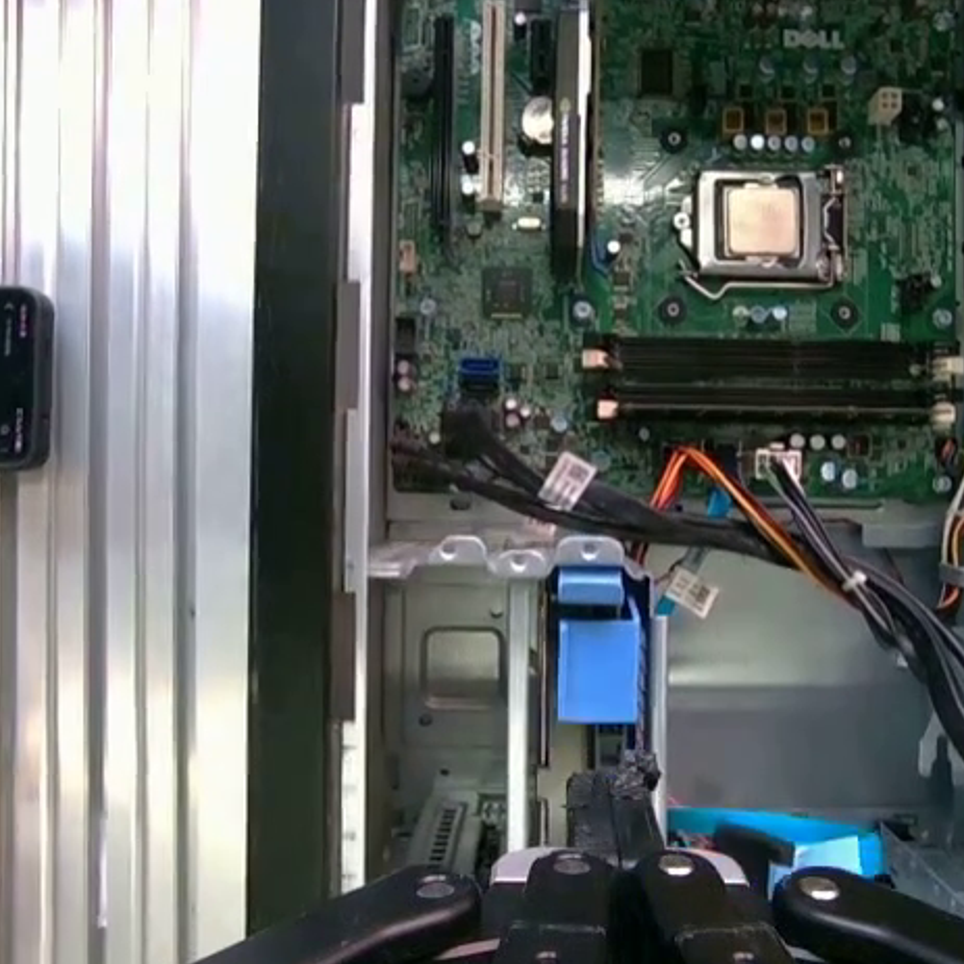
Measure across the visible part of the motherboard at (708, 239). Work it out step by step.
Real span ≈ 24.3 cm
Edges: (398, 239), (956, 239)
Span in the image = 956 − 398 = 558 px
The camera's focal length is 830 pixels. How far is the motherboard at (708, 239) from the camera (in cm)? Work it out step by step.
Depth = focal length × real span ÷ span in the image = 830 × 24.3 ÷ 558 = 36.1 cm
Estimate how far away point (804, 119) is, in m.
0.356
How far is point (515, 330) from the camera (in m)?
0.352
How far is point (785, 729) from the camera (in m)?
0.370
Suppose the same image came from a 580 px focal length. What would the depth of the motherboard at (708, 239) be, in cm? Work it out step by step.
Depth = focal length × real span ÷ span in the image = 580 × 24.3 ÷ 558 = 25.3 cm
